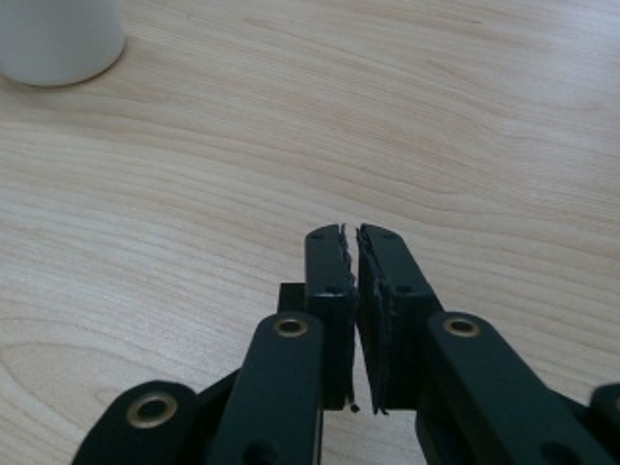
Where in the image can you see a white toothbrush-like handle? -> no white toothbrush-like handle in view
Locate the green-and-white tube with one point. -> not in frame
